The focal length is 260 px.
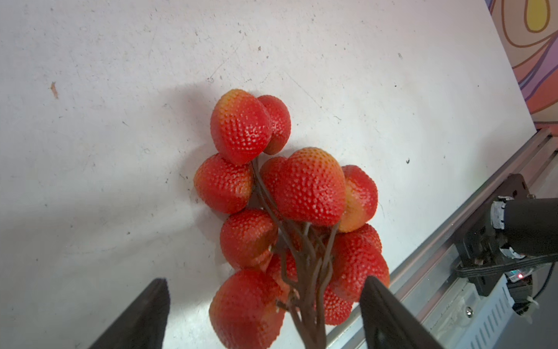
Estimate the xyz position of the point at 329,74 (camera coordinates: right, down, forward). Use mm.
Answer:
(49, -94, 252)

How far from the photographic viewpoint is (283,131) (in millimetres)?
177

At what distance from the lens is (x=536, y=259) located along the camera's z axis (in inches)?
12.69

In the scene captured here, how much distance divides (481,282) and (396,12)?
31.2 cm

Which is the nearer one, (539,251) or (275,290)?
(275,290)

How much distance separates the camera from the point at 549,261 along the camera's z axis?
0.31m

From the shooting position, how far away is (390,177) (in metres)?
0.28

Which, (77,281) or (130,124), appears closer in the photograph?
(77,281)

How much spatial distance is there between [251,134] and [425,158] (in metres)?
0.25

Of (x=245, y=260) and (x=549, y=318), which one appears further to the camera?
(x=549, y=318)

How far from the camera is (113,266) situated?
14.5 centimetres

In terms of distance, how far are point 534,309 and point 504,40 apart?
0.45 metres

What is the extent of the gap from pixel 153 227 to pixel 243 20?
0.17 metres

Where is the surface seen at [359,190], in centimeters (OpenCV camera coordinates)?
(4.7, 0.8, 15.8)

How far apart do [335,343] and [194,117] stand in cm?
19.2

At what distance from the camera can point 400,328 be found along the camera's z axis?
0.252ft

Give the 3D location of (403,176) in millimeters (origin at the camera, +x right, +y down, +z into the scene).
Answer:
(131, 0, 287)

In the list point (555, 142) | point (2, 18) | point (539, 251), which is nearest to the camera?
point (2, 18)

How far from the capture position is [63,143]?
137mm

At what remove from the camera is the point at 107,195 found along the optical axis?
0.479 ft

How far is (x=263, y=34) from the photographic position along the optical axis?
21.7 cm

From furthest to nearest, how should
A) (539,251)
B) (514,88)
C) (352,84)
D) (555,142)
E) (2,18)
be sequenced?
(555,142)
(514,88)
(539,251)
(352,84)
(2,18)

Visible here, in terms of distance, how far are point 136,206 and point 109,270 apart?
1.37 inches
